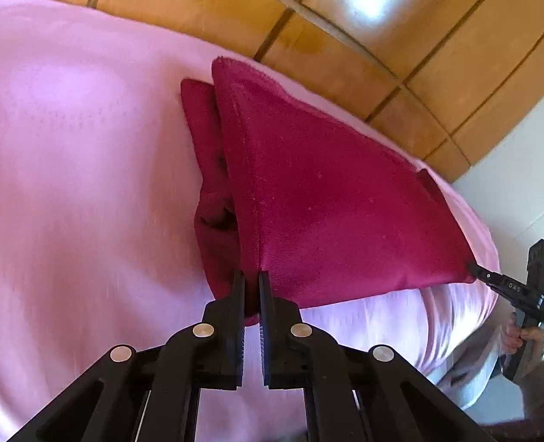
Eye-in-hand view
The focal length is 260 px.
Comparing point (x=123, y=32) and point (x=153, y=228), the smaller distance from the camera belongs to point (x=153, y=228).
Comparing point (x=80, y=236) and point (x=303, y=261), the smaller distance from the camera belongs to point (x=80, y=236).
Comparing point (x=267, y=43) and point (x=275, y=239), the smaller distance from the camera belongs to point (x=275, y=239).
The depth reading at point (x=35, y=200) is 11 cm.
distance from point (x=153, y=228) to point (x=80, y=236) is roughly 5 cm
